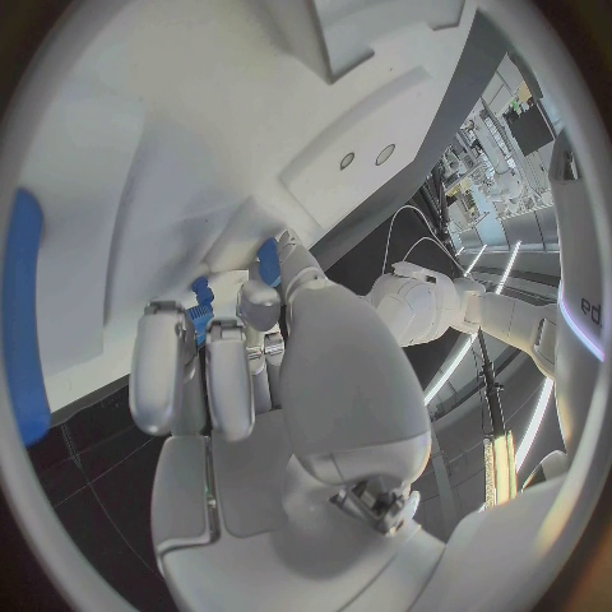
Could you tell me how far apart point (240, 231) and point (347, 131) really are?

0.080 metres.

Could you tell me how far apart point (325, 129) and point (249, 172) really are?

0.045 metres.

Could you tell me how far apart point (291, 179) and point (324, 218) really are?

0.088 metres.

